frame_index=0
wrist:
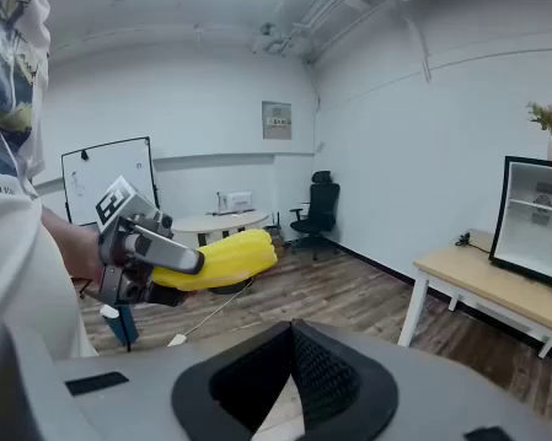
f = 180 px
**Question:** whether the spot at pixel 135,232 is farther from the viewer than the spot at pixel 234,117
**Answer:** No

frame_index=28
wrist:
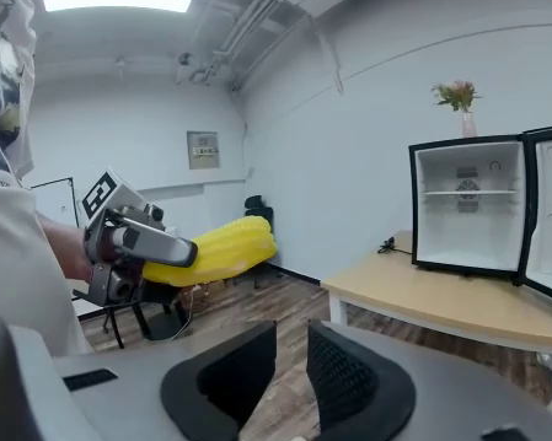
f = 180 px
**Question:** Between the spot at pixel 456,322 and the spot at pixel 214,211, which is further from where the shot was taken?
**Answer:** The spot at pixel 214,211

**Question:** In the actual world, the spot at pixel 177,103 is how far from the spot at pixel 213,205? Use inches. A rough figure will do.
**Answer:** Around 60 inches

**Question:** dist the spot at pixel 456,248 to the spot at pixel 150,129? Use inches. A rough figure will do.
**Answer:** Around 119 inches

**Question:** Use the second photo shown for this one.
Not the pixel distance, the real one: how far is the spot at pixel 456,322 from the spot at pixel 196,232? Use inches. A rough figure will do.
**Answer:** Around 107 inches

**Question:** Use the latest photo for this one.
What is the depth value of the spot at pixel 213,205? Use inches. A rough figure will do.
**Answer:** Around 101 inches

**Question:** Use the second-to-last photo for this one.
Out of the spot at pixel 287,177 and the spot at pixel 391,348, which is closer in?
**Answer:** The spot at pixel 391,348

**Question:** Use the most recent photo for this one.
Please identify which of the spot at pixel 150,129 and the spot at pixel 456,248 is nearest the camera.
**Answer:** The spot at pixel 456,248

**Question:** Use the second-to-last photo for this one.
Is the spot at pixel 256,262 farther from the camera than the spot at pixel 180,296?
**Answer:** No

